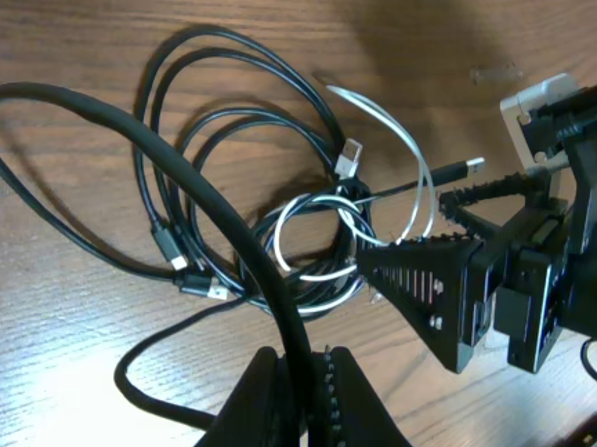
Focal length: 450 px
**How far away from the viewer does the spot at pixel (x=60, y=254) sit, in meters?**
Approximately 0.245 meters.

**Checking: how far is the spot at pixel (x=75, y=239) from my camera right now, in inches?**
Somewhere near 9.6 inches.

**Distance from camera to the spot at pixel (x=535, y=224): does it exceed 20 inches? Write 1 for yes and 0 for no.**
0

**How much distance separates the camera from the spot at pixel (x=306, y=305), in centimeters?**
Around 31.5 centimeters.

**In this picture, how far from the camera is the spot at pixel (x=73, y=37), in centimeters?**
The camera is 24.3 centimeters from the spot at pixel (x=73, y=37).

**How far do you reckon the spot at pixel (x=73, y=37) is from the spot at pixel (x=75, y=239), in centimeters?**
Somewhere around 11.0 centimeters.

